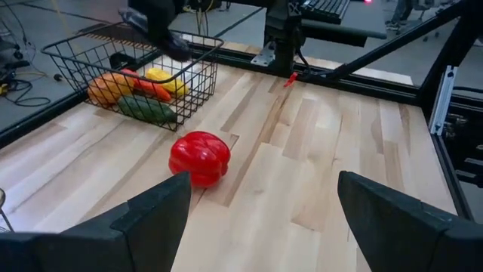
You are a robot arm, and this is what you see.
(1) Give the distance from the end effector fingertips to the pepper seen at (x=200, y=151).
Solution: Around 24.2 centimeters, I'd say.
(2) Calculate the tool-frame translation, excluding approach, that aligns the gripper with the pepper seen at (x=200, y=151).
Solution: Shift 7.1 centimeters left and 7.8 centimeters down.
